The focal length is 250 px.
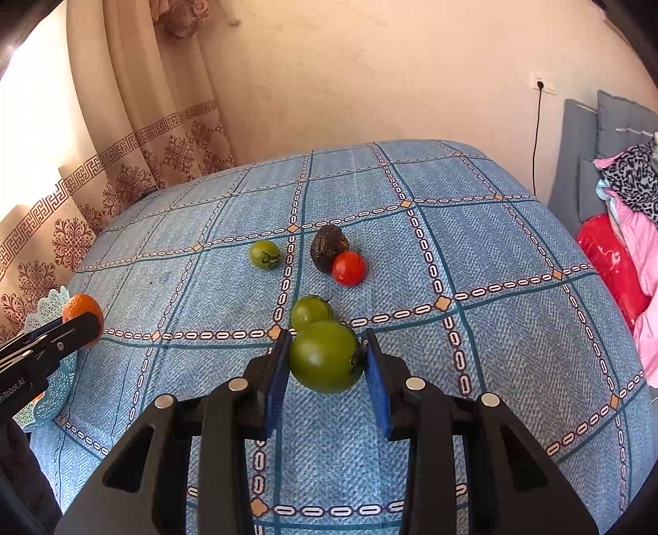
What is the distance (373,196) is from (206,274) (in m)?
0.211

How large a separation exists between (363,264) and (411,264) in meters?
0.044

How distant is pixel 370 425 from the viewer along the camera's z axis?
0.412 feet

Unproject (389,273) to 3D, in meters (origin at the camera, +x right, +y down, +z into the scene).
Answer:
(0.052, 0.002, 0.207)

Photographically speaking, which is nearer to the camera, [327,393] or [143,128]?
[327,393]

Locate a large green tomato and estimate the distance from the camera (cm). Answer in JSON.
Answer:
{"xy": [325, 356], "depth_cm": 9.9}

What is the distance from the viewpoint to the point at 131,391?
157 millimetres

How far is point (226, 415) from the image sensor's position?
60 millimetres

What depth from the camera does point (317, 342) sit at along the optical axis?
10.2cm

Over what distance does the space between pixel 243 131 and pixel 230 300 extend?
1.048 metres

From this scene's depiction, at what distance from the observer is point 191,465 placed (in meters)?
0.106

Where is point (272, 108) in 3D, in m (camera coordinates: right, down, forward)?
(-0.234, -0.695, 0.910)

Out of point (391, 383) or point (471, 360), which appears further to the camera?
point (471, 360)

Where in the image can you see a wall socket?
[543,84]

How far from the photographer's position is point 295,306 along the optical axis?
0.565 ft

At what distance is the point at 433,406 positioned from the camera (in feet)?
0.209

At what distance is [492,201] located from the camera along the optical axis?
0.246 meters

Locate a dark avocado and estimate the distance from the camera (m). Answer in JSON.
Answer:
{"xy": [328, 252], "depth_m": 0.202}

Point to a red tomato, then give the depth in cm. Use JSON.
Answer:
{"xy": [348, 268], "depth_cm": 19.5}

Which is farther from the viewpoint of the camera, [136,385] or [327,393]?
[136,385]

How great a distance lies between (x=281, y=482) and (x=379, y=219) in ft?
0.800
